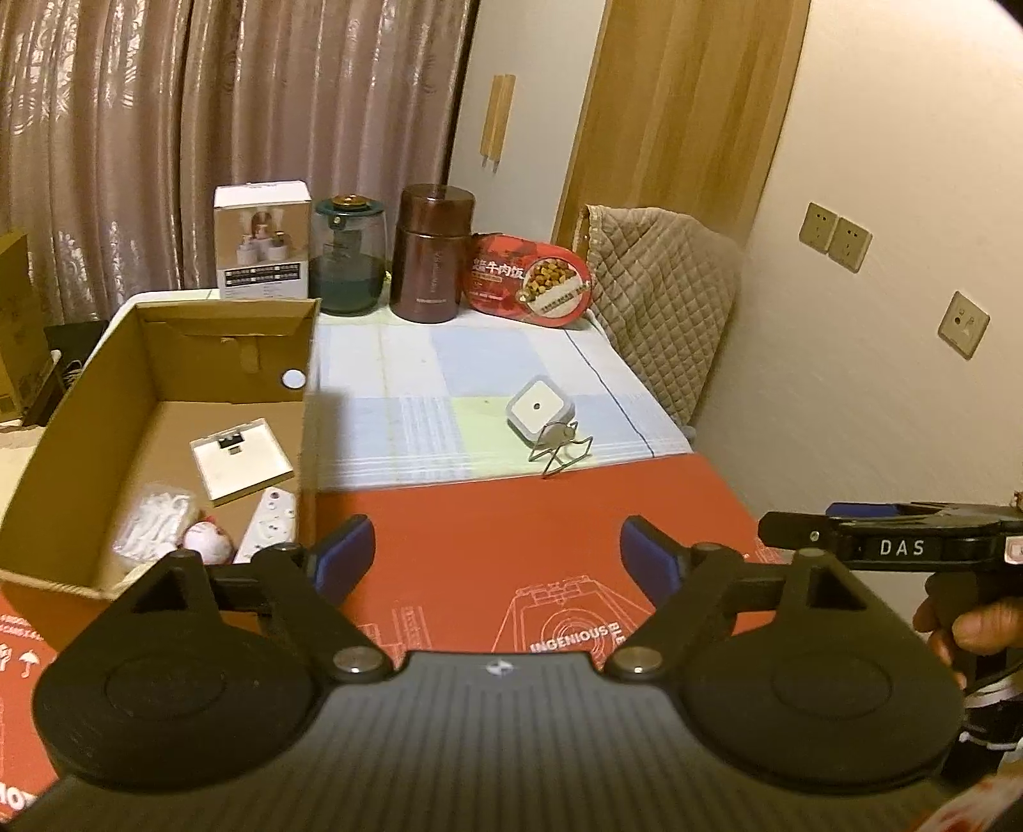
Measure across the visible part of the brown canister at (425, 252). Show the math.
Real size ≈ 11.4 cm
Edge pixels: (393, 250), (470, 257)
Size in the image = √((470 − 393)² + (257 − 250)²) = 77 px
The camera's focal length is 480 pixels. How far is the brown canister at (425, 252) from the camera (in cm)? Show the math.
Depth = focal length × real size / size in the image = 480 × 11.4 / 77 = 71.1 cm
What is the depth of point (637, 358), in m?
0.96
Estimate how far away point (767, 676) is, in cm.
5.0
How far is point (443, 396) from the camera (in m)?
0.57
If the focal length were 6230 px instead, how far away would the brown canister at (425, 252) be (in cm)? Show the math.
Depth = focal length × real size / size in the image = 6230 × 11.4 / 77 = 922.4 cm
